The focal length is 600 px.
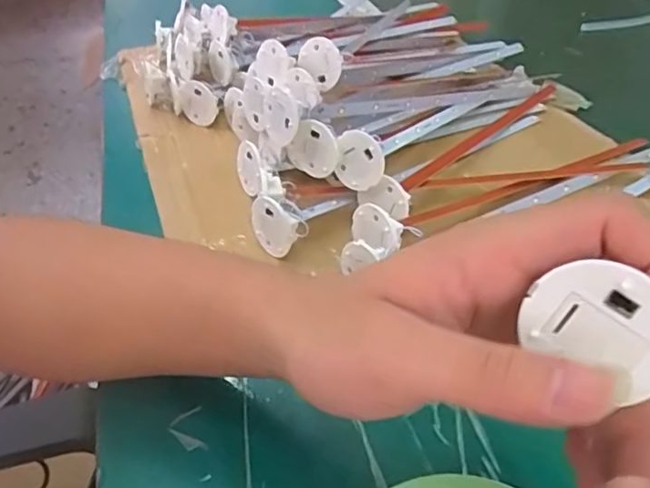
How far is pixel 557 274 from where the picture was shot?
164mm

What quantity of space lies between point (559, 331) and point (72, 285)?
207 millimetres

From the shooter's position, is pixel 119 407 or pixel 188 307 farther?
pixel 119 407

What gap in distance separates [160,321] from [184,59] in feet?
1.17

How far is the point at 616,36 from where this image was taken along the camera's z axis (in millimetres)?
766

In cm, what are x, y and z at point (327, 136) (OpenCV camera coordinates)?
(0.2, -7.0, 39.3)

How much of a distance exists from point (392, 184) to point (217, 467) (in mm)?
200

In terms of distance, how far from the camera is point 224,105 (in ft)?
1.68

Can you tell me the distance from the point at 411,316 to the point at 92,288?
0.524 feet

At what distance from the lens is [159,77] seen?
53.6 centimetres

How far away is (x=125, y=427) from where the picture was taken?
28.5 cm

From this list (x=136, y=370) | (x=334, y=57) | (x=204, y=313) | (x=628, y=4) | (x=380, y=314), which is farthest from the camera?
(x=628, y=4)

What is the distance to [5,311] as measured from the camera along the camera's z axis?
287 millimetres

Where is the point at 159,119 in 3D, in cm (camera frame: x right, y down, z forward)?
(-15.0, -11.2, 53.7)

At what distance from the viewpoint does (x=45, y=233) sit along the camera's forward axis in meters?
0.29

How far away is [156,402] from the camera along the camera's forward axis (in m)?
0.29

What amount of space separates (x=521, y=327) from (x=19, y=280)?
232mm

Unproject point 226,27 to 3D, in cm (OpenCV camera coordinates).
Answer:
(-9.0, -19.6, 54.3)

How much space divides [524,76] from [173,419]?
1.602 feet

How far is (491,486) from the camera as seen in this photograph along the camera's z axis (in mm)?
238

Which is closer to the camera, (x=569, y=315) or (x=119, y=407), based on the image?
(x=569, y=315)

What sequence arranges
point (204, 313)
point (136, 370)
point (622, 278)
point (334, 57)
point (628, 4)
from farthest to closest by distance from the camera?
point (628, 4)
point (334, 57)
point (136, 370)
point (204, 313)
point (622, 278)

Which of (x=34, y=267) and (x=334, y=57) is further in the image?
(x=334, y=57)
